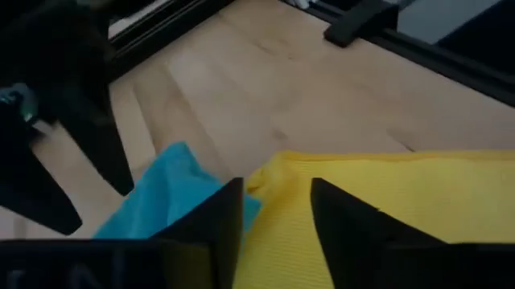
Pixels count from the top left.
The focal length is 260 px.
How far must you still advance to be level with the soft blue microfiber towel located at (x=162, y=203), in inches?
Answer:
1.8 inches
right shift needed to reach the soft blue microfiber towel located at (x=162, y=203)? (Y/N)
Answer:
N
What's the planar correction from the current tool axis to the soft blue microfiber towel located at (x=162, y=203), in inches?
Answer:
left: 2.9 inches, then down: 1.4 inches
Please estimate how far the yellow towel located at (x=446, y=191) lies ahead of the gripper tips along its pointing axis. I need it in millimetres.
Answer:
16 millimetres
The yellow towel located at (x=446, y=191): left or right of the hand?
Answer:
right
